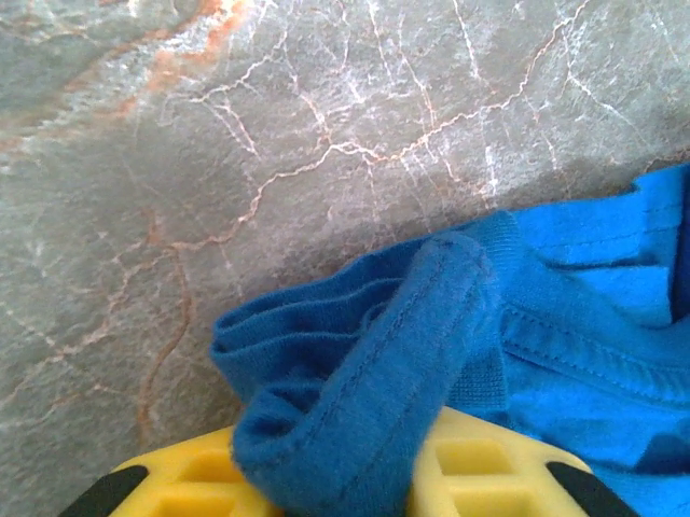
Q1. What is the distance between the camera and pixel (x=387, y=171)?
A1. 9.4 centimetres

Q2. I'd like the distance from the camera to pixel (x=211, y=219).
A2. 8.1 centimetres

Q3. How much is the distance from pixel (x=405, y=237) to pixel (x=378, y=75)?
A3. 3.6 centimetres

